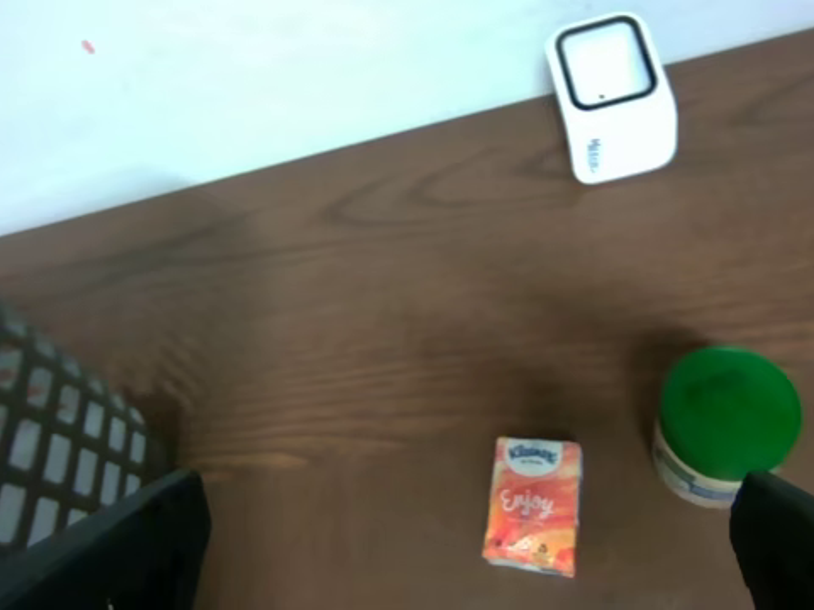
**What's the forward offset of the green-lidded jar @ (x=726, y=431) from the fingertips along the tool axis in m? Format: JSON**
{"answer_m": 0.147}

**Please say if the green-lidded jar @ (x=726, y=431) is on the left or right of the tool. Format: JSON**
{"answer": "right"}

